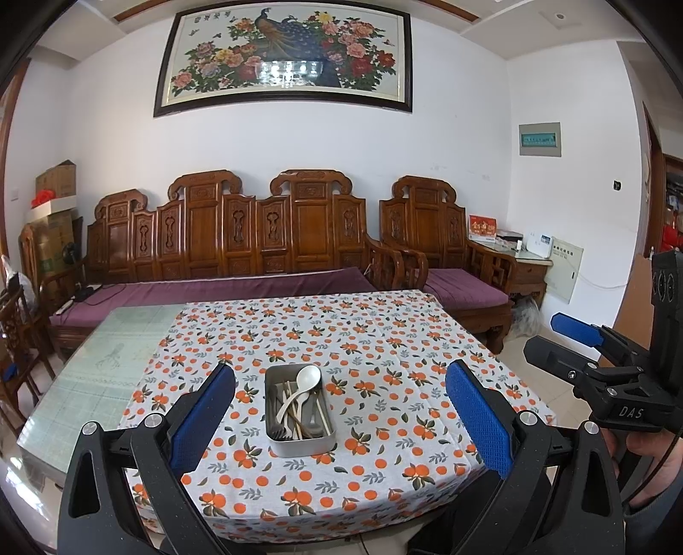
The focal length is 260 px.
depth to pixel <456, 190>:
182.4 centimeters
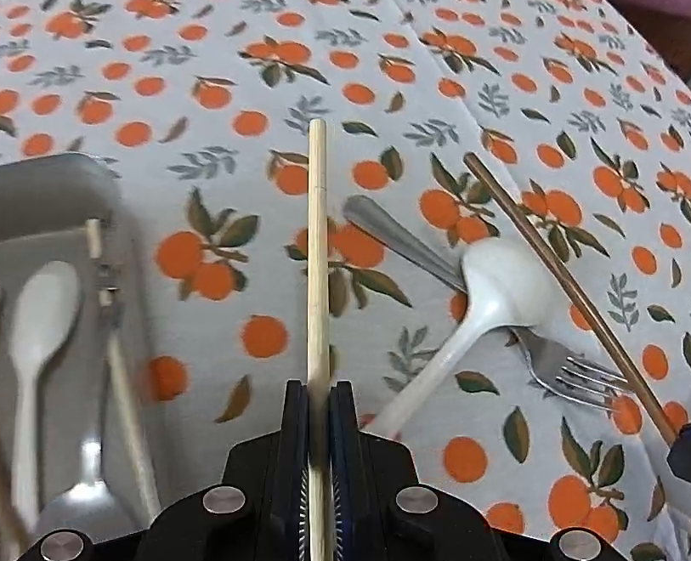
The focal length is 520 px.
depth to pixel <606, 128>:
36.2 centimeters
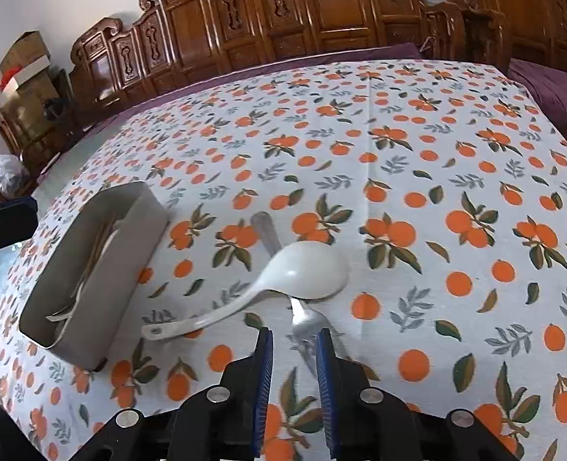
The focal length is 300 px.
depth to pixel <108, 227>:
36.5 centimeters
